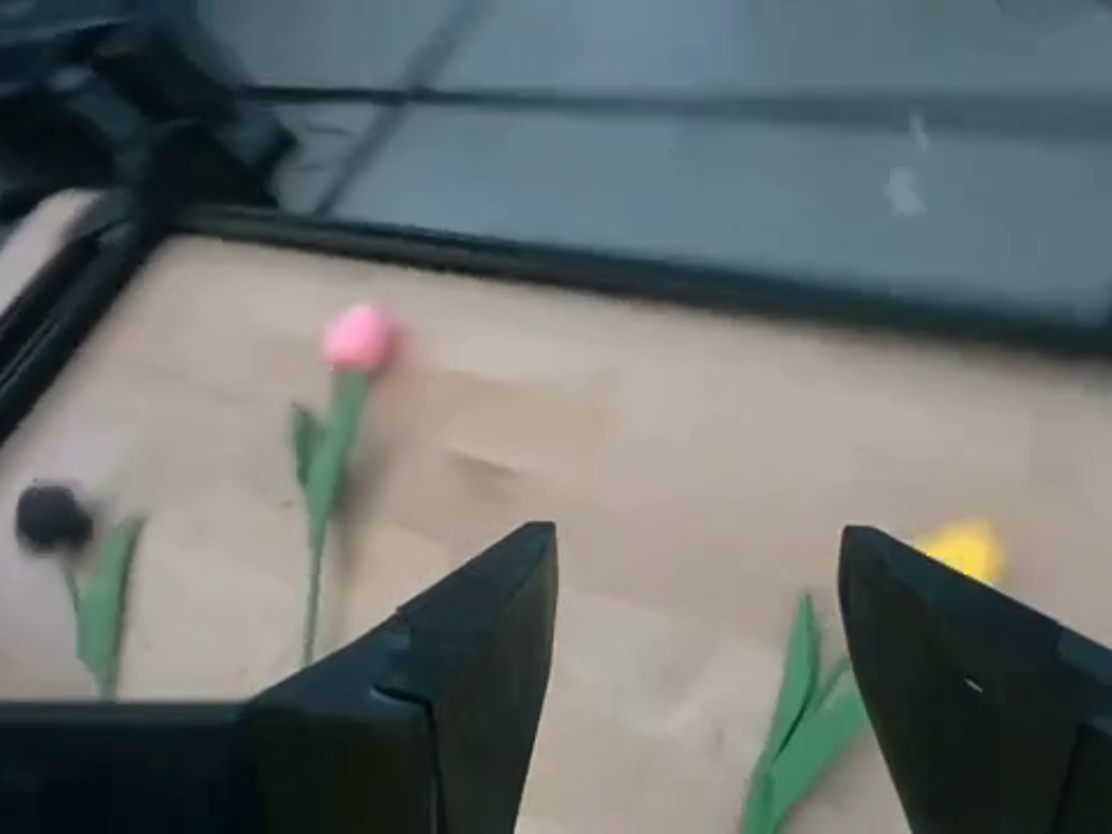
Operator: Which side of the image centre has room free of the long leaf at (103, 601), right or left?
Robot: right
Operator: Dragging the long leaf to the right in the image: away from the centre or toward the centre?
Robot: toward the centre
